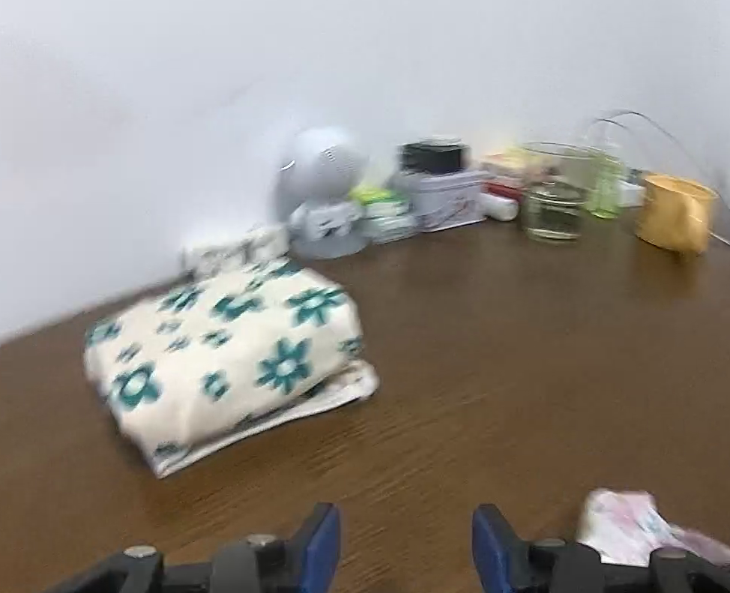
depth reading for point (238, 201): 0.58 meters
Euclidean point (715, 323)–point (151, 36): 0.57 meters
point (715, 323)-point (399, 548) closer to camera: Point (399, 548)
direct distance point (238, 201)–point (666, 205): 0.48 meters
farther-by point (495, 73) vs point (306, 217): 0.13 meters
depth separation point (151, 36) to point (666, 205): 0.11 meters
point (306, 217)–point (495, 73) distance: 0.35 meters
